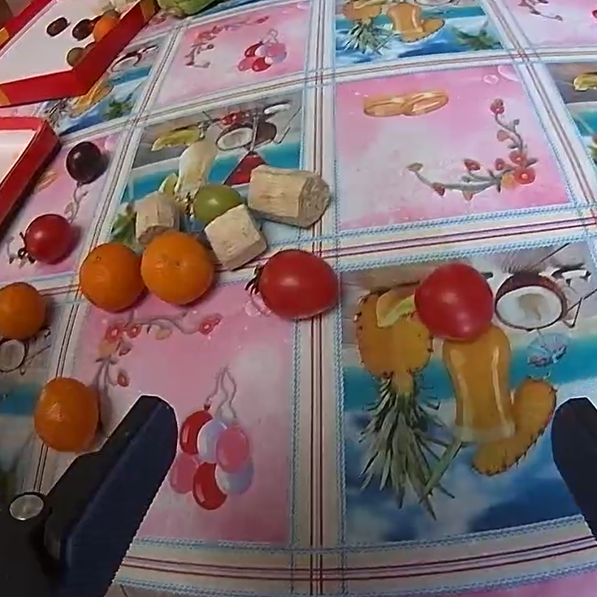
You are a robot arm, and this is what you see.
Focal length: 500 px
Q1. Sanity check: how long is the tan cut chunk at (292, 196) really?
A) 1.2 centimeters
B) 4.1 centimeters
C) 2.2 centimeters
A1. B) 4.1 centimeters

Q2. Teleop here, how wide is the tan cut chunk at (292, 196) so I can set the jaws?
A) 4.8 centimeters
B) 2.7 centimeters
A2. B) 2.7 centimeters

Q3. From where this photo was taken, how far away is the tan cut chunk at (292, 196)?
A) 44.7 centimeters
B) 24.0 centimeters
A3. B) 24.0 centimeters

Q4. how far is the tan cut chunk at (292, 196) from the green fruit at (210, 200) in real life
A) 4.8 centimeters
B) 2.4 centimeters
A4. A) 4.8 centimeters

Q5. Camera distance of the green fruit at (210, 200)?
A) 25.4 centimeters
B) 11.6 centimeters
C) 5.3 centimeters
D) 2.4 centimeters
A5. A) 25.4 centimeters

